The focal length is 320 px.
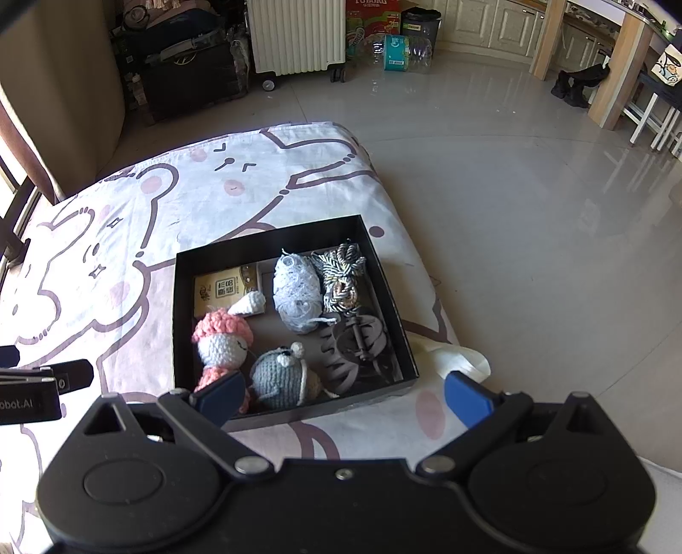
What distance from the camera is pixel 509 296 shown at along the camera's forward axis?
55.3 centimetres

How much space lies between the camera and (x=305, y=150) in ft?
1.607

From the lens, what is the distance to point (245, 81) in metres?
0.929

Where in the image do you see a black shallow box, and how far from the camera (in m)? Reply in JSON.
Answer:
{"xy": [186, 263], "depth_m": 0.305}

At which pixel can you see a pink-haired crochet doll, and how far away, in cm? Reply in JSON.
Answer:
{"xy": [221, 341], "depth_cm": 25.1}

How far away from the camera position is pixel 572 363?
0.481m

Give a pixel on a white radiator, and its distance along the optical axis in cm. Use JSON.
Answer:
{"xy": [297, 34], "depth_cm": 83.3}

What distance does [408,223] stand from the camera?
64.0cm

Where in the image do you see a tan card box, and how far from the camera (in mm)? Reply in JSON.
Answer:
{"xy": [217, 290], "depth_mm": 315}

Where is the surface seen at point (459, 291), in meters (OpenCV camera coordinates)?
(0.206, -0.008, 0.557)

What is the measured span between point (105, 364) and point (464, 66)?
1.816 m

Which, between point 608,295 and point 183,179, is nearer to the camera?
point 183,179

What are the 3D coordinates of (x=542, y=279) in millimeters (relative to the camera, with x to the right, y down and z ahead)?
(409, -35, 575)

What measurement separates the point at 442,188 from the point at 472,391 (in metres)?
0.694

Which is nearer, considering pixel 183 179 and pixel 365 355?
pixel 365 355

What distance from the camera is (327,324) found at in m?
0.312

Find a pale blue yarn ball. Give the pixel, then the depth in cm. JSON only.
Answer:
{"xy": [297, 294], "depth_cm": 30.3}

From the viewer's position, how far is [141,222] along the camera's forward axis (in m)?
0.413

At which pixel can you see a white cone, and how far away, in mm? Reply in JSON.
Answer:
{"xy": [248, 305], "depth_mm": 266}

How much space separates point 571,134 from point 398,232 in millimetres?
1196

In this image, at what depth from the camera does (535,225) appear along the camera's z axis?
65.4cm

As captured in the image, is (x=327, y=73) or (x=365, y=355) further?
(x=327, y=73)

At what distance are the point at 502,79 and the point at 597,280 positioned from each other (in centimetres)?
126.6
